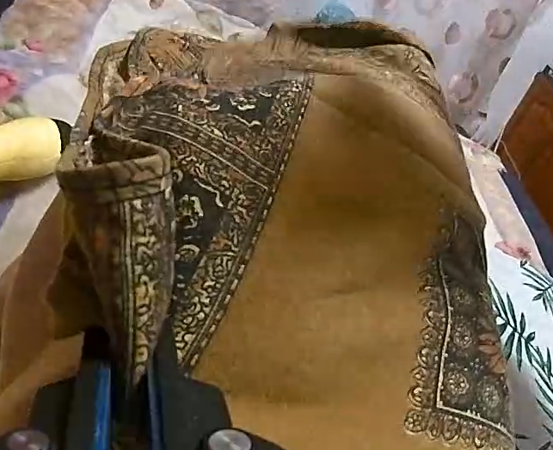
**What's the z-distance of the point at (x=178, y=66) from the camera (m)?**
0.242 m

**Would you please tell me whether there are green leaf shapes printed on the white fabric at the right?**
Yes, the white fabric at the right has green leaf shapes printed on it.

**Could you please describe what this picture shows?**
A gripper with dark jaws is holding part of a brown garment with ornate dark patterned panels, which is spread over floral fabric.

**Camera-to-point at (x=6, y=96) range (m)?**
0.549 m

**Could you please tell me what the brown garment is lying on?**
The brown garment is lying on light-coloured floral fabric.

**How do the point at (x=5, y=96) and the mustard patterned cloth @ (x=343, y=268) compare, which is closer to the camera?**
The mustard patterned cloth @ (x=343, y=268)

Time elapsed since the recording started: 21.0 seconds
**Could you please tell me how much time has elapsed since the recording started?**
21.0 seconds

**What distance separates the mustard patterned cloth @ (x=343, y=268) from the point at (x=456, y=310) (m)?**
0.041 m

